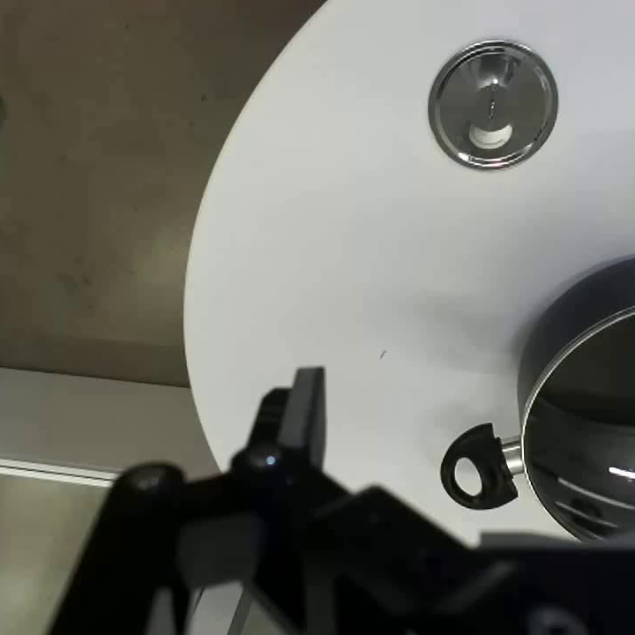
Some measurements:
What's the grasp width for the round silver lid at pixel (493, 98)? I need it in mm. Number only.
100
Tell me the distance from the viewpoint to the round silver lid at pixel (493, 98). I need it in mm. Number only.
513
